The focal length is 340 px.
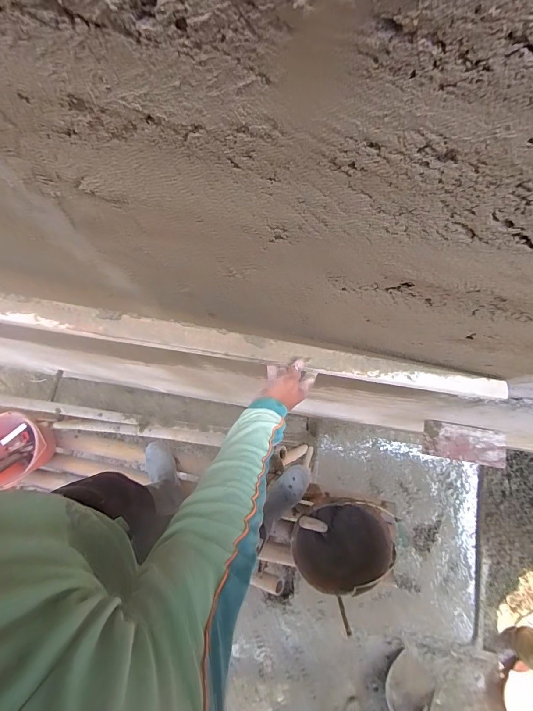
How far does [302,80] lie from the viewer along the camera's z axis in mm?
173

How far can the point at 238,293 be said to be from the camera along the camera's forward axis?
1.636 ft

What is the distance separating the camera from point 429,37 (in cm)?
14.2

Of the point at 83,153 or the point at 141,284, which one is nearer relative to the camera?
the point at 83,153

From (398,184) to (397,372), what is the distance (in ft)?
1.685

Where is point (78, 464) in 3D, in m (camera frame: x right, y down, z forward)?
(-0.704, 0.402, 1.335)

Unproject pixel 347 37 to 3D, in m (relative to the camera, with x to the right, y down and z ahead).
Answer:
(0.038, -0.150, 0.149)

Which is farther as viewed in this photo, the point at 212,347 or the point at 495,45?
the point at 212,347

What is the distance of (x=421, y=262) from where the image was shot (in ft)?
1.067

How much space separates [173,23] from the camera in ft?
0.517

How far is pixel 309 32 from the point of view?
0.150 m

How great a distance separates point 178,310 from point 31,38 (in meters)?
0.459

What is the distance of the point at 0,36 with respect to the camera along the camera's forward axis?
0.180 metres

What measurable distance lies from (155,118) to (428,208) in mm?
204

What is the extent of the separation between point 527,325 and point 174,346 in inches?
21.52

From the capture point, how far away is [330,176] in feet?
0.776

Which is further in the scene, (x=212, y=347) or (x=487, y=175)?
(x=212, y=347)

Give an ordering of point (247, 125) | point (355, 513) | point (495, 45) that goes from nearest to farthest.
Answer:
1. point (495, 45)
2. point (247, 125)
3. point (355, 513)

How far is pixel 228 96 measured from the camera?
7.43 inches

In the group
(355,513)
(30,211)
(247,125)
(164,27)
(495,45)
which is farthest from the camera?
(355,513)

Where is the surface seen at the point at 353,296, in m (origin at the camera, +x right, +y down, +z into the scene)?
(0.113, -0.078, 0.432)

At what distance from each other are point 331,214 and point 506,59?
14.6cm

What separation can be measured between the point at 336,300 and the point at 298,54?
0.315 meters
